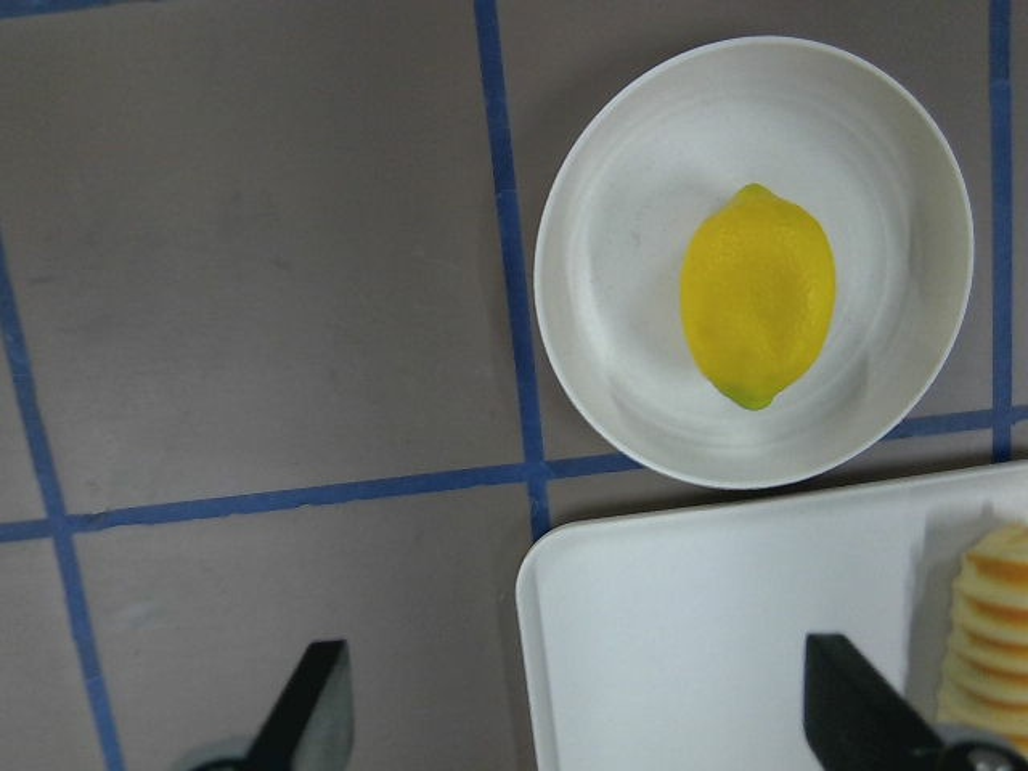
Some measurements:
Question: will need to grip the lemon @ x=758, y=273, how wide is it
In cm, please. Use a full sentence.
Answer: Side to side, the width of the lemon @ x=758, y=273 is about 7.1 cm.

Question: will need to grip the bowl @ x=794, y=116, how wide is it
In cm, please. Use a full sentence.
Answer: Side to side, the width of the bowl @ x=794, y=116 is about 19.7 cm.

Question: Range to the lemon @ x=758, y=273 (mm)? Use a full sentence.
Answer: The lemon @ x=758, y=273 appears at a camera distance of 297 mm.

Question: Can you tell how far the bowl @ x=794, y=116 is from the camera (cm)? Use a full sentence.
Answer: In this image, the depth of the bowl @ x=794, y=116 is roughly 33.7 cm.

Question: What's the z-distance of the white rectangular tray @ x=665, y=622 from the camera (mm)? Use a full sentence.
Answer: The white rectangular tray @ x=665, y=622 is at a depth of 391 mm.

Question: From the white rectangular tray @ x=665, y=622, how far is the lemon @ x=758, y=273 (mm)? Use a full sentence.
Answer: From the white rectangular tray @ x=665, y=622 to the lemon @ x=758, y=273 it is 193 mm.

